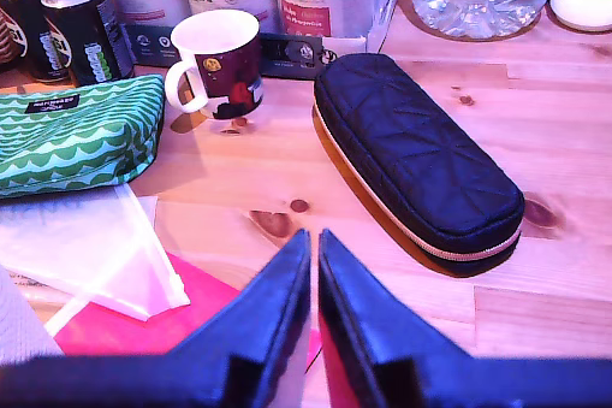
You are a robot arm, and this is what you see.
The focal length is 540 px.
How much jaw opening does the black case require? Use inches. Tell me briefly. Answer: Somewhere near 3.8 inches.
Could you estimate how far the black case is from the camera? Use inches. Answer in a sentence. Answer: It's 15.7 inches away.
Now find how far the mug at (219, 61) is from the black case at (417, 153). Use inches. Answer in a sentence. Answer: It's about 7.8 inches.
